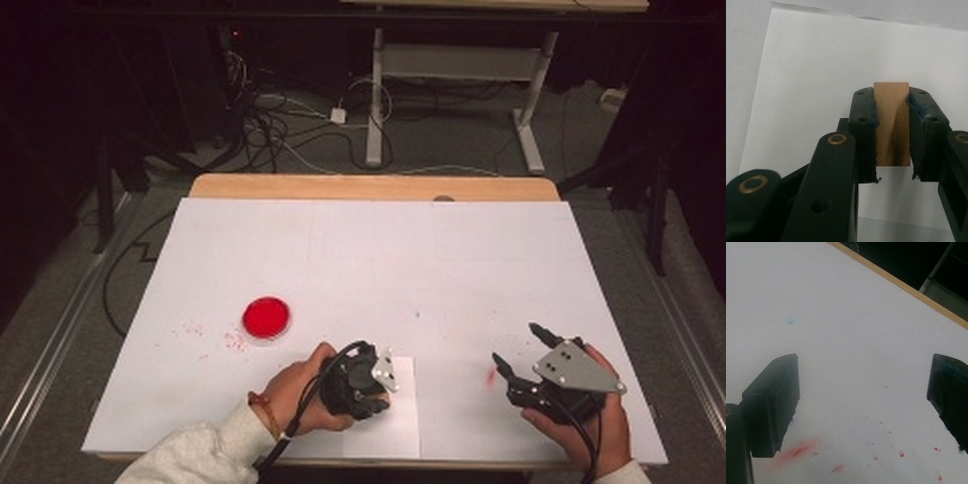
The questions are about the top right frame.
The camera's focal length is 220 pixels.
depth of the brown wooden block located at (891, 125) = 9.9 centimeters.
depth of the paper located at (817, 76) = 12.1 centimeters.
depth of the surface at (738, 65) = 13.0 centimeters.
